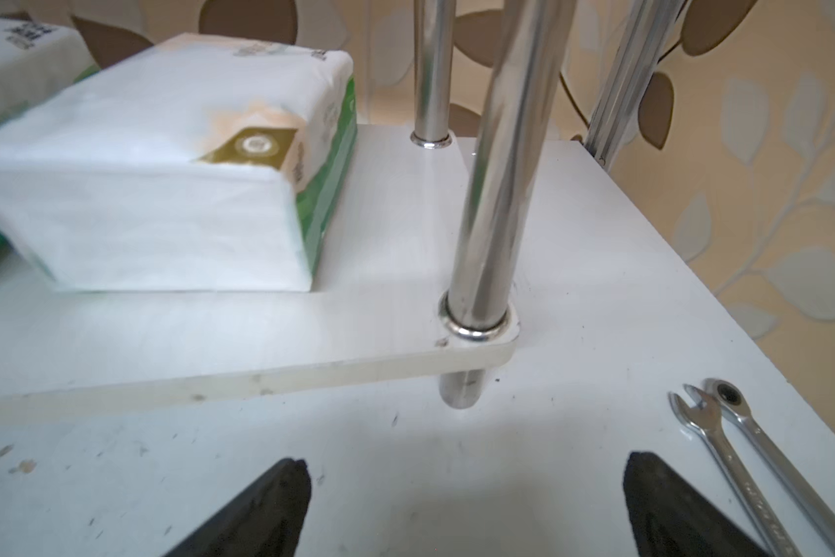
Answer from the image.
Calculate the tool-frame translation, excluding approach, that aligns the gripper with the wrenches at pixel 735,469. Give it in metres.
right: 0.149, then down: 0.074

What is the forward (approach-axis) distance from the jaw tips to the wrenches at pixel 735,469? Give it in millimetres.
59

